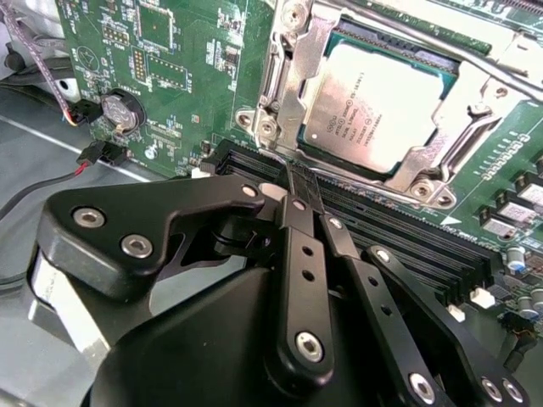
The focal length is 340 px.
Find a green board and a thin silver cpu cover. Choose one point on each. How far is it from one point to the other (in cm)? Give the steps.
Green board: pixel (187, 55), depth ≈ 14.1 cm
Thin silver cpu cover: pixel (376, 103), depth ≈ 11.8 cm
Gap in the image plane ≈ 7.7 cm
Depth gap = 14.1 − 11.8 = 2.3 cm
Distance = √(gap in the image plane² + depth gap²) = √(7.7² + 2.3²) = 8.0 cm
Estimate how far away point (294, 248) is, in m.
0.09
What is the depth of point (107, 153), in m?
0.20
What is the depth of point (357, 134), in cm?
12.9
